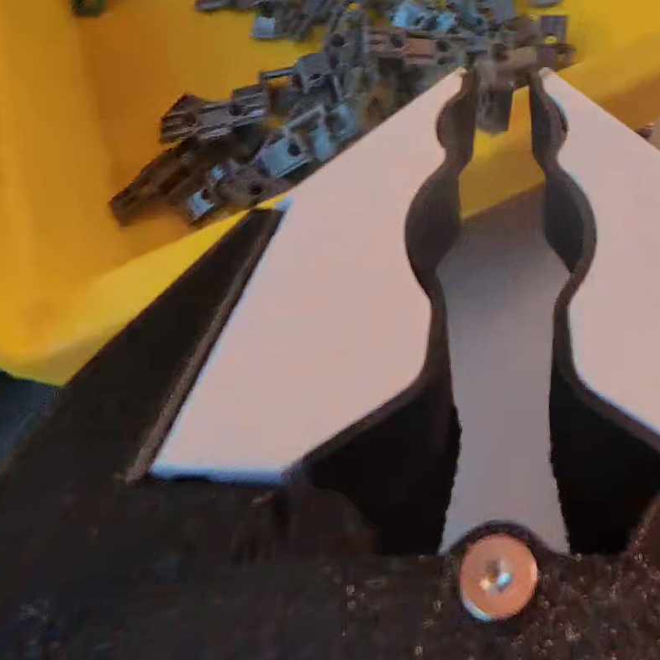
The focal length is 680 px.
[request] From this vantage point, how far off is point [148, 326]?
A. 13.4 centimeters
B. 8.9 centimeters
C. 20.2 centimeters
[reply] B
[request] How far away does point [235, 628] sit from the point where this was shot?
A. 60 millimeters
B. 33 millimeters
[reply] A
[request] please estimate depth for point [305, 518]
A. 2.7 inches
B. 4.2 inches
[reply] A
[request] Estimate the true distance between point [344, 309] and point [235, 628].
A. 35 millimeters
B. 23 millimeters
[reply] A
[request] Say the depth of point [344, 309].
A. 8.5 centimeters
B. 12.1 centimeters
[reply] A
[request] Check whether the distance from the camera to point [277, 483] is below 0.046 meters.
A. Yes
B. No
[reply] B
